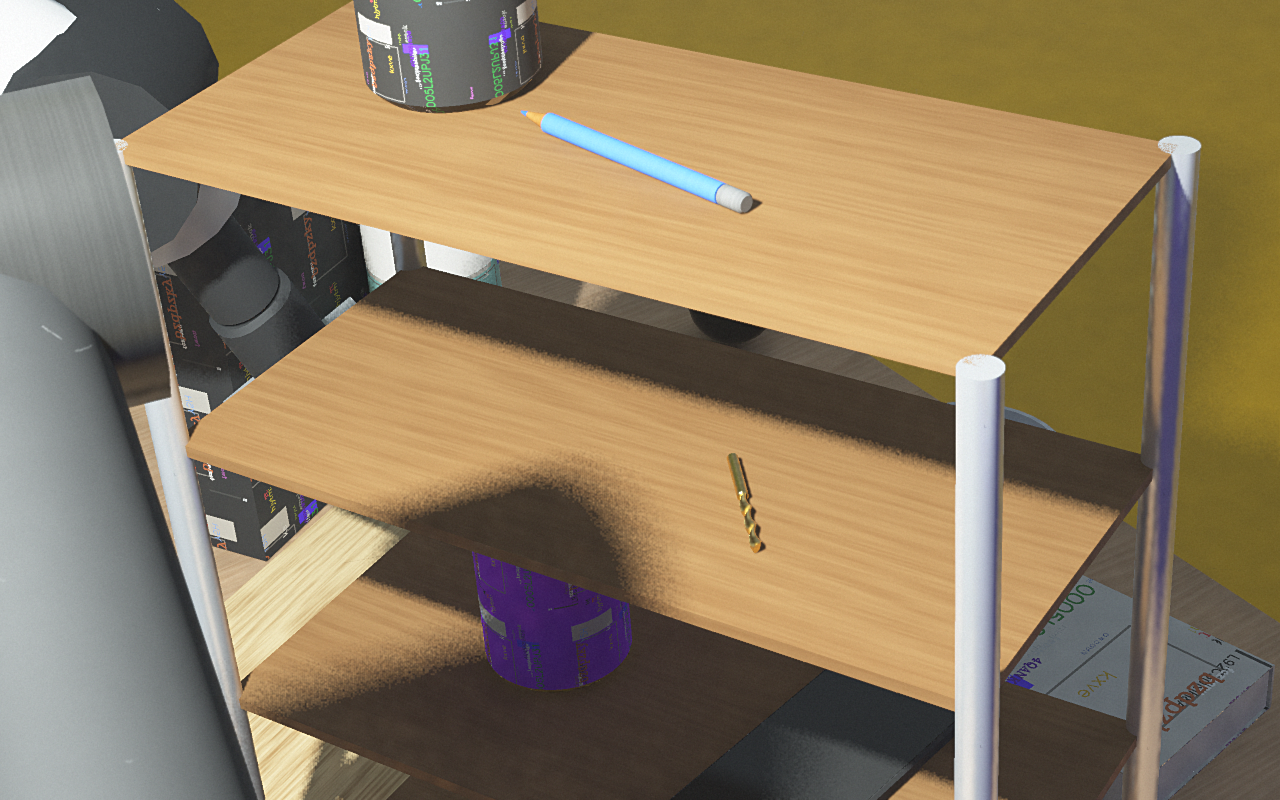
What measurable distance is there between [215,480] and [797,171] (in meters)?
0.686

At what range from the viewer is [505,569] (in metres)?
1.107

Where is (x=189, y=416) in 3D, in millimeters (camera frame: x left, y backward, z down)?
(290, -1492, 11)

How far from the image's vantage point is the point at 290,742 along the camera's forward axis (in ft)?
4.504

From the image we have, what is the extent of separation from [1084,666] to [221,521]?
0.572 metres

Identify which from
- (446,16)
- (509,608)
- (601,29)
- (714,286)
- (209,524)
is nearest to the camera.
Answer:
(714,286)

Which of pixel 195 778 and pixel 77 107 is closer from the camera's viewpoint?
pixel 195 778

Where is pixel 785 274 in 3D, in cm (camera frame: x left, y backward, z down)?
(-5.4, -86.6, -4.7)

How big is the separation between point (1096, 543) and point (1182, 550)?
1.799 meters

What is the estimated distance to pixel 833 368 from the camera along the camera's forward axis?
1.684m

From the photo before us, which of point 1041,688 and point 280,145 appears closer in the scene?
point 280,145

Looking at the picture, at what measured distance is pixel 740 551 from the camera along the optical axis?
978 mm

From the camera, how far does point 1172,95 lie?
3.707 m

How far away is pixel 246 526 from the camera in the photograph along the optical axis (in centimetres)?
152.2

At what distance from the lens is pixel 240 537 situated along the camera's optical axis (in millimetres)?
1531

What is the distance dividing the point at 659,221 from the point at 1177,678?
55.8 cm

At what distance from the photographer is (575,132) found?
96.3 cm
